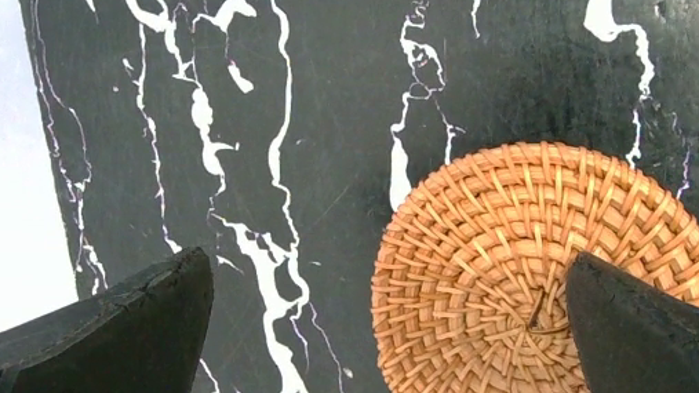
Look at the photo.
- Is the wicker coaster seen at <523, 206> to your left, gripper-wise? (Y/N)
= N
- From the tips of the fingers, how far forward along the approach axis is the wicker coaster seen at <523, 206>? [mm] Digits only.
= 14
